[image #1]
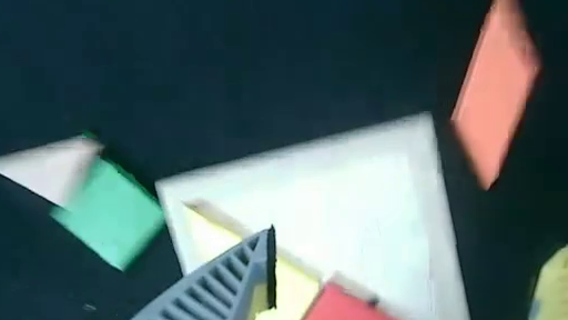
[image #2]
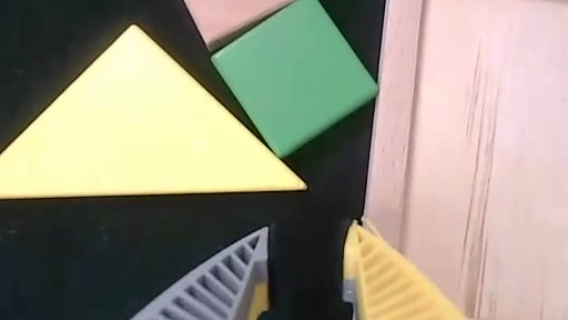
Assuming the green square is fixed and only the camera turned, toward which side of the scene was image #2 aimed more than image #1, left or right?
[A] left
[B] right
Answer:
A
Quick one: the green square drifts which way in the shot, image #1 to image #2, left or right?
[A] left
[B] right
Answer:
B
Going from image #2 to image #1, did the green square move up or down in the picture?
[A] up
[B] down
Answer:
B
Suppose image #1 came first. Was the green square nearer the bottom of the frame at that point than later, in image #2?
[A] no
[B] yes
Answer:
B
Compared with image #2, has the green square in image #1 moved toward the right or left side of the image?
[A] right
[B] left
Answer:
B
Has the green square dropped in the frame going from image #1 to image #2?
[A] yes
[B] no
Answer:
B
